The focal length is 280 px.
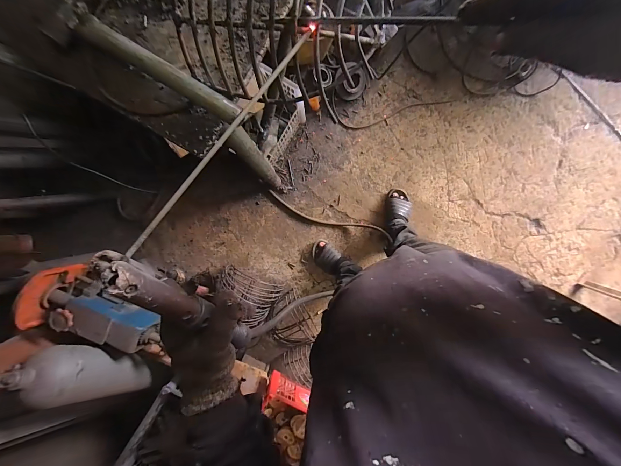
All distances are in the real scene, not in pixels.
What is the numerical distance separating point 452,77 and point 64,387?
171.8cm

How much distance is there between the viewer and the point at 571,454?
0.438 ft

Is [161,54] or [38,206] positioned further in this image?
[38,206]

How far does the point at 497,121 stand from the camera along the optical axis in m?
1.205

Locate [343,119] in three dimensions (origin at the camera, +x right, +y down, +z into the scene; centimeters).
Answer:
(14.5, -49.5, 121.4)

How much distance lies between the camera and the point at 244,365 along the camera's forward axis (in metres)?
1.156

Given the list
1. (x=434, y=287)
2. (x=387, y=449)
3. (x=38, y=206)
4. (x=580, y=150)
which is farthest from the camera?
(x=580, y=150)

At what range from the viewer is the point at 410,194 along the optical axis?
1.223 m

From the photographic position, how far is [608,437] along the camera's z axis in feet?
0.438

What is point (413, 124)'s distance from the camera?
1.208 m

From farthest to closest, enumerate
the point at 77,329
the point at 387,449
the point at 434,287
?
the point at 77,329 → the point at 434,287 → the point at 387,449

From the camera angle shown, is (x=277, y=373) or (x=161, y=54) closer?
(x=161, y=54)

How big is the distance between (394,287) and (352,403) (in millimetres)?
120

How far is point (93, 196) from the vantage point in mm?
1152

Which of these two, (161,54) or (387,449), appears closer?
(387,449)

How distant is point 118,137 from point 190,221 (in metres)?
0.429

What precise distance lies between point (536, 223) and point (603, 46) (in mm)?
1331

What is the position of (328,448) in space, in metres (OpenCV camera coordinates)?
(0.014, 0.165, 0.214)

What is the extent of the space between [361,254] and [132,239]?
3.323ft

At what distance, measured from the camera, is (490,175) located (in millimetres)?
1221

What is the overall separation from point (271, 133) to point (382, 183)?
515 mm

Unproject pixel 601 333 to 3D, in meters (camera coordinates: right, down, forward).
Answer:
(0.209, 0.072, 0.201)

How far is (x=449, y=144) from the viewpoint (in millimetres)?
1213
